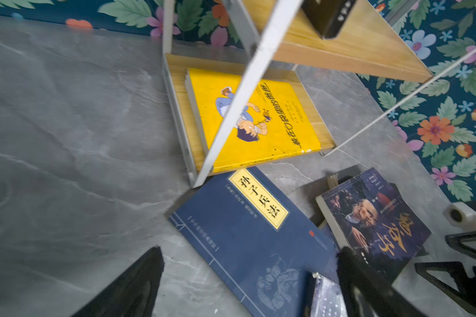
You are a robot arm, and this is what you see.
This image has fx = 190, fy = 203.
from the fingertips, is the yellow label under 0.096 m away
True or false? False.
